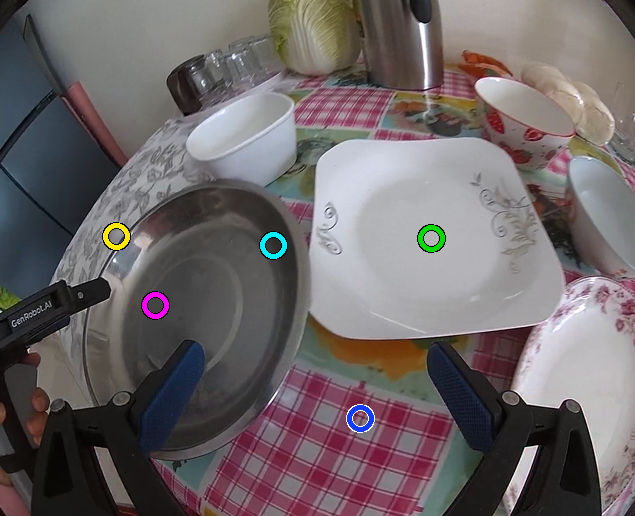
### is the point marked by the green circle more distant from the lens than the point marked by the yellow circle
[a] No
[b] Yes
[a] No

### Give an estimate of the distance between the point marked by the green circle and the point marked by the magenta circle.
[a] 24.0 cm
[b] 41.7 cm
[a] 24.0 cm

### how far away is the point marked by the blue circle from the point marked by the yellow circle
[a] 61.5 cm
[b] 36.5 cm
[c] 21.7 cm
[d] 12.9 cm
[b] 36.5 cm

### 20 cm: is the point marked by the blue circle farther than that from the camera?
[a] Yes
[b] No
[b] No

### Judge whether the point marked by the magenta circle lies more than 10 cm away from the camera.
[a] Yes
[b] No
[a] Yes

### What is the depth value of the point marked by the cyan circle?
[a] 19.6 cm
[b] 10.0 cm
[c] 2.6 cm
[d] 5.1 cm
[a] 19.6 cm

